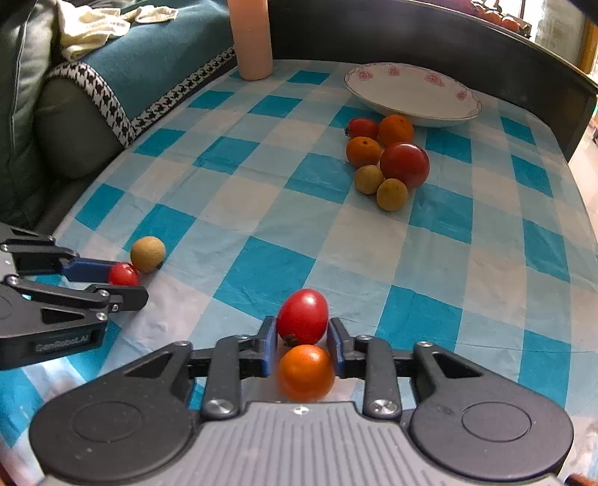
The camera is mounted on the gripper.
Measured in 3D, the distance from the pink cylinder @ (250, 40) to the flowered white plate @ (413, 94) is 25.3 centimetres.
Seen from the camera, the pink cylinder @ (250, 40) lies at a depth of 32.0 centimetres.
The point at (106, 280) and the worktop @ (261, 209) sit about 14.1 centimetres from each other.
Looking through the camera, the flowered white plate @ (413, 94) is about 31.6 centimetres away.
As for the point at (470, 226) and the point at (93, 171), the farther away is the point at (93, 171).
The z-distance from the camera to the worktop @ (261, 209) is 22.8 centimetres.
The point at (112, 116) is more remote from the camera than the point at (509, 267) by 7.5 centimetres.
